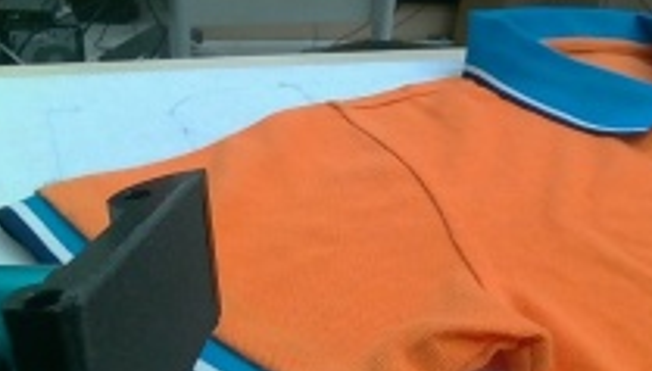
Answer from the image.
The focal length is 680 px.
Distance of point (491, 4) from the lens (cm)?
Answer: 255.7 cm
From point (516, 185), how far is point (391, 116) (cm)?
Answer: 8.5 cm
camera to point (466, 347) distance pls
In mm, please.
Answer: 175 mm
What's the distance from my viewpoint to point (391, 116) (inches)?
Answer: 13.7 in
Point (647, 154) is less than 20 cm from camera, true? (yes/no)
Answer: no
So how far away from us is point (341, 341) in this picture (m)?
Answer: 0.191 m
